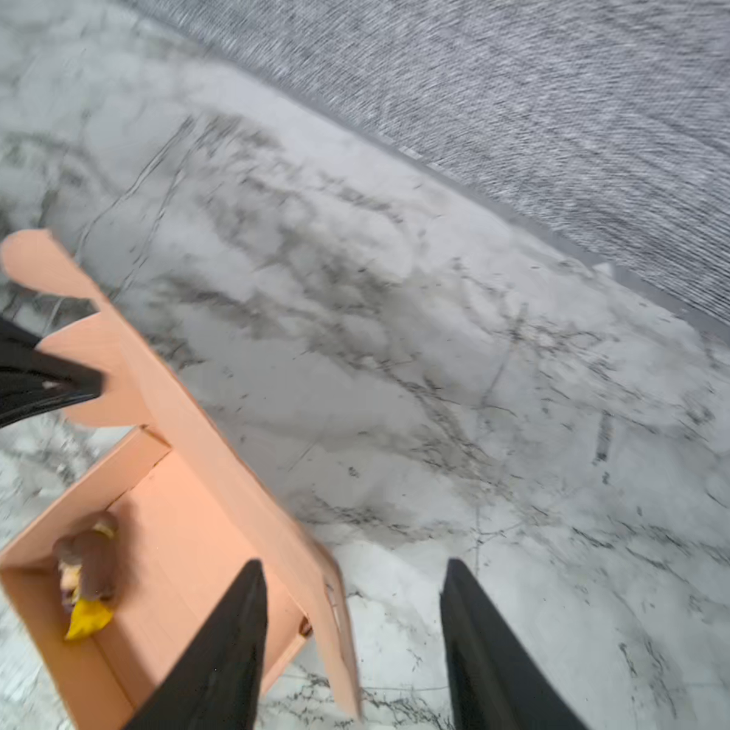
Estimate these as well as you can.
<question>Is the cardboard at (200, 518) on the gripper's right or left side?</question>
<answer>Left</answer>
<question>How far ahead of the fingertips, along the approach axis, is the cardboard, in millimeters? Roughly is fine.</question>
<answer>Roughly 141 mm</answer>
